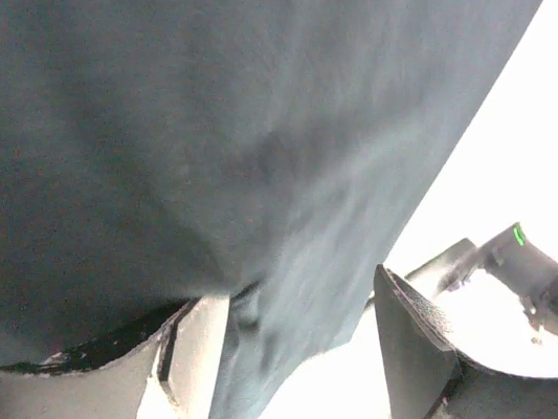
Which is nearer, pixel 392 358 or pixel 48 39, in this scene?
pixel 48 39

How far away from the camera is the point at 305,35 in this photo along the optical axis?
0.108 metres

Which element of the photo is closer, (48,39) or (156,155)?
(48,39)

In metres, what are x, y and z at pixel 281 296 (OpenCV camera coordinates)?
(0.001, 0.037, 0.171)

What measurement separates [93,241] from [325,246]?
0.105 metres

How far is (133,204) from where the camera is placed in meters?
0.100

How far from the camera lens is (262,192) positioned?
0.428 feet

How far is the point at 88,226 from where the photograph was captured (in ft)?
0.310

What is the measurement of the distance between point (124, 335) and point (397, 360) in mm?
67

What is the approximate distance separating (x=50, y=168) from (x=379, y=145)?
122mm

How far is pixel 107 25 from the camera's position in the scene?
0.075 metres

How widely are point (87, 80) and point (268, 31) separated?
43mm

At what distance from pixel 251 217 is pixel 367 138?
0.191 ft

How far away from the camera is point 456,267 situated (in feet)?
1.303

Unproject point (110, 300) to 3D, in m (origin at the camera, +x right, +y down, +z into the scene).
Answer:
(-0.044, 0.024, 0.109)

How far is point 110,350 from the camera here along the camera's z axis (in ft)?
0.252

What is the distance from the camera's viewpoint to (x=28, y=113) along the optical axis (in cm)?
7.5

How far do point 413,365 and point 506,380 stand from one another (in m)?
0.043

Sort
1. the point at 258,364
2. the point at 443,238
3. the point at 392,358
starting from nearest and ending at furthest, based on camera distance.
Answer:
the point at 392,358 → the point at 258,364 → the point at 443,238

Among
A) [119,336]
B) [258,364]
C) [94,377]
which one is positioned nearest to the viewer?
[94,377]

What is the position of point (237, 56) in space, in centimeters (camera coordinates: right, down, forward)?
(-0.9, -3.5, 9.6)

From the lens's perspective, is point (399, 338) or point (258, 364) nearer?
point (399, 338)

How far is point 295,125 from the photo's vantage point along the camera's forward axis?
0.126m
